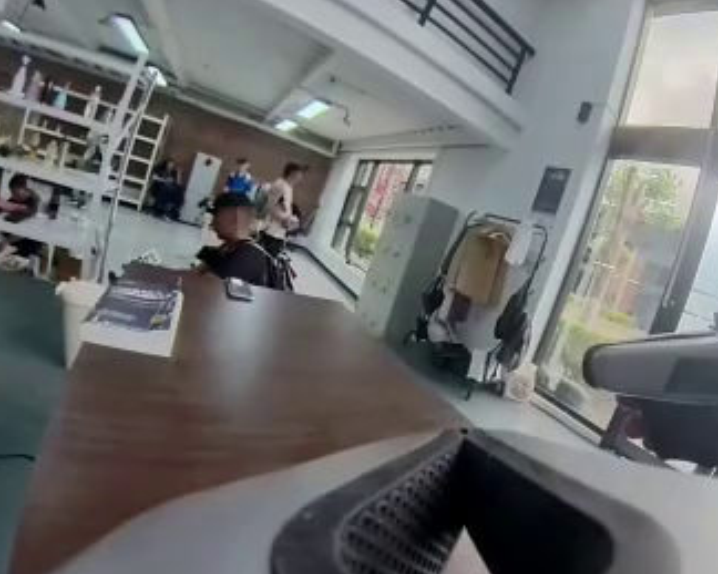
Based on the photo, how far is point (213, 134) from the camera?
18.693 feet

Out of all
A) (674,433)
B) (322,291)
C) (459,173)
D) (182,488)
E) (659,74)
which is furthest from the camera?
(322,291)

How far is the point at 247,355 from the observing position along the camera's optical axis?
2.554ft

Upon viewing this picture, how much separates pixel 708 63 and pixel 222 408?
12.681 ft

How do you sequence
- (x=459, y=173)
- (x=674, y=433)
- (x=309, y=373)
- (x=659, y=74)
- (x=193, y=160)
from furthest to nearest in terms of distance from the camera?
(x=193, y=160) > (x=459, y=173) > (x=659, y=74) > (x=309, y=373) > (x=674, y=433)

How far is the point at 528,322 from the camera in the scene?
2370 mm

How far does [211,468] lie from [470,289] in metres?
2.783

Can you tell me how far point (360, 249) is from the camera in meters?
5.710

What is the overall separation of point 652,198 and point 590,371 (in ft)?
9.848

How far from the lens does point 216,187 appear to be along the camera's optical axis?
5.964 metres

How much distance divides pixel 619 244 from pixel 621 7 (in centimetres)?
251.5

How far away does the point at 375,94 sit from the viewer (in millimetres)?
3716

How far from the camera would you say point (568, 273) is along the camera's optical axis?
2.548 metres

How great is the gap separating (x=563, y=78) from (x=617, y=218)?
158.5 centimetres

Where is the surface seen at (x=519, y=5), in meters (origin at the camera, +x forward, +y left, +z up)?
(2.731, -1.608, 3.208)

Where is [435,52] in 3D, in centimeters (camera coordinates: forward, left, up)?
(245.2, -55.7, 203.2)

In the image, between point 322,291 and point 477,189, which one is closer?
point 477,189

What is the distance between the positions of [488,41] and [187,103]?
510.9 centimetres

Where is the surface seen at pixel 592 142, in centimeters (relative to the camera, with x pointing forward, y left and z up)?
(224.2, -195.0, 125.7)

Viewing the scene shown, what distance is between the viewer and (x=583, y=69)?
2.359m

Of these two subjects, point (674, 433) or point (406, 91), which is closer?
point (674, 433)

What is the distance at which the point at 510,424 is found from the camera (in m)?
2.259
